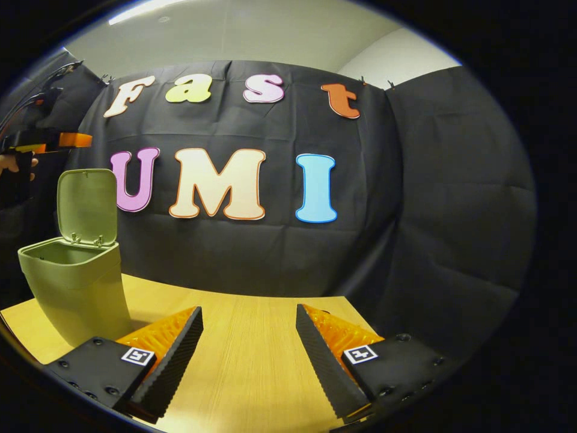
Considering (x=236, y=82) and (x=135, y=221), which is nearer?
(x=135, y=221)

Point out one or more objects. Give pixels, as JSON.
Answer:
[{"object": "green desktop bin", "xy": [76, 288]}, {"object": "wooden table", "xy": [250, 372]}]

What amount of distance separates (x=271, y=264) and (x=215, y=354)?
0.450m

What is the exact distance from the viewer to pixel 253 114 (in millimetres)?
715

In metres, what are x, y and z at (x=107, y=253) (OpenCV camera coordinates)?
(-0.349, 0.083, 0.245)

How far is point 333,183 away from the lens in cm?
77.9

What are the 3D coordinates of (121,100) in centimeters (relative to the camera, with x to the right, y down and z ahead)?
(-86.0, -77.0, 55.1)

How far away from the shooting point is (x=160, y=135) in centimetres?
62.4

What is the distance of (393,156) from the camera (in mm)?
853

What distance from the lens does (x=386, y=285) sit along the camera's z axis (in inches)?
33.96

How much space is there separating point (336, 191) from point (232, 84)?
0.763 metres

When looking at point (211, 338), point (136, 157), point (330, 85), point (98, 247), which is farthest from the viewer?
point (330, 85)

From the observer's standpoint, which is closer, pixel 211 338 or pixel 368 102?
pixel 211 338

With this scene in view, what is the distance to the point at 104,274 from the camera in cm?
22.1

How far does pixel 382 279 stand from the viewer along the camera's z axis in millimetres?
856

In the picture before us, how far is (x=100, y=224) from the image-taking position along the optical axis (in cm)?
28.9

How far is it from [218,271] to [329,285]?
0.486 meters

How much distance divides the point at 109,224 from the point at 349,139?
970 mm
